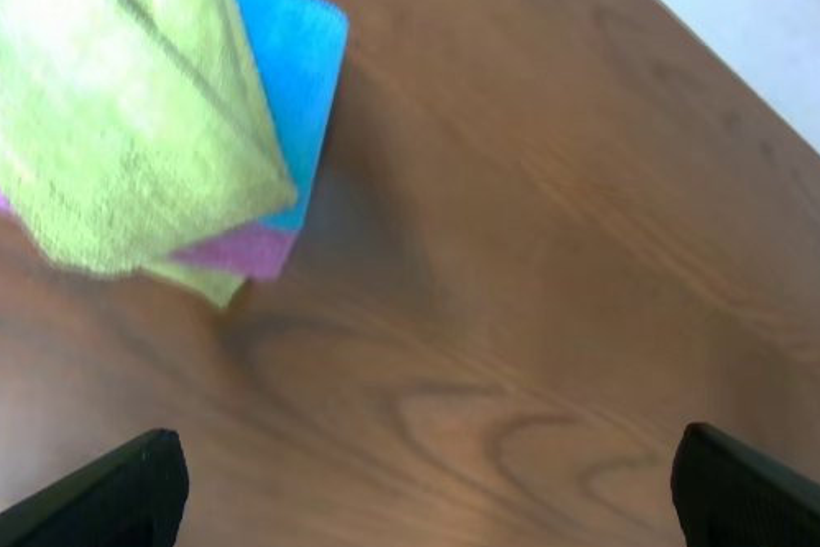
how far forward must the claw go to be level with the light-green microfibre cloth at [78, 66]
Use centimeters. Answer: roughly 14.8 cm
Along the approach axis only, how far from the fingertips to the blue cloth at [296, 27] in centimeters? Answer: roughly 24.6 cm
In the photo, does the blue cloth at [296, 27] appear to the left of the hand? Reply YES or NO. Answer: YES
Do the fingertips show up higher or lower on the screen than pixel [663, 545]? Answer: higher
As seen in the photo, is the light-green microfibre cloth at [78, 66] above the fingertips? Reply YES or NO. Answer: YES
